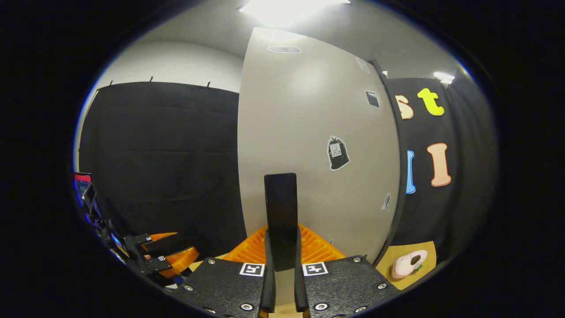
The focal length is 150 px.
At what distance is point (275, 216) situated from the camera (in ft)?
0.417

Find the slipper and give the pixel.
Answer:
(408, 263)

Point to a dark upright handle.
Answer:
(281,216)
